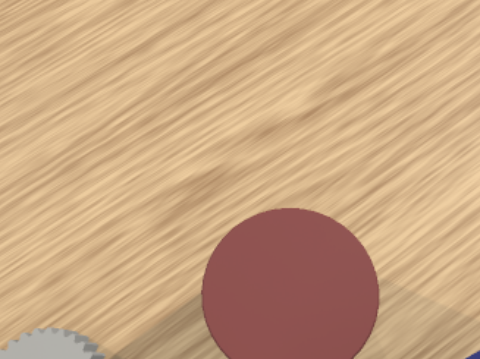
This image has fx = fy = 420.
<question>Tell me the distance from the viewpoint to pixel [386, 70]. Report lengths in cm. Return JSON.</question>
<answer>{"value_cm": 18.6}</answer>
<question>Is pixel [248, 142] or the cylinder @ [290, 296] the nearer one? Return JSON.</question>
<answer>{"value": "cylinder @ [290, 296]"}</answer>
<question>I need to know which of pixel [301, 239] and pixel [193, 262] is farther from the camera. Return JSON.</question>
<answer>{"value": "pixel [193, 262]"}</answer>
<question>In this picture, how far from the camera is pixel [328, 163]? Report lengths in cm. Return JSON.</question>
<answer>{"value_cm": 17.0}</answer>
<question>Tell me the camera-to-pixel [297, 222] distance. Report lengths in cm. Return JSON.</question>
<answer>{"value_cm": 12.1}</answer>
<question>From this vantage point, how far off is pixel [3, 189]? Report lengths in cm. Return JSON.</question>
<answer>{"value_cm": 18.3}</answer>
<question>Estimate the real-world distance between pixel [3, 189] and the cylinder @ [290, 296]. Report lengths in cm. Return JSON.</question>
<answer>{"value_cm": 13.7}</answer>
